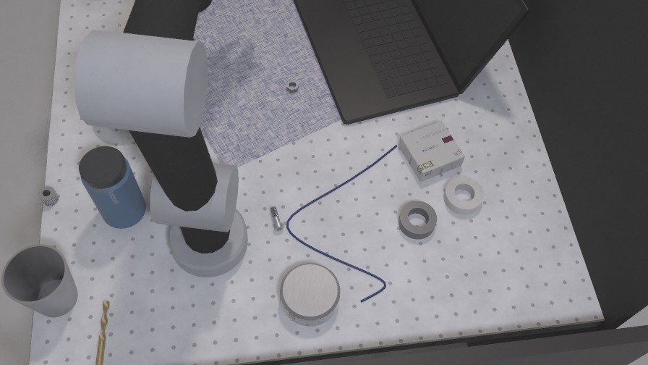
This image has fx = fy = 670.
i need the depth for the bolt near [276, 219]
39.8 inches.
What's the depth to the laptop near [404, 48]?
46.7 inches.
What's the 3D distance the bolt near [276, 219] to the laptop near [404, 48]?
15.9 inches.
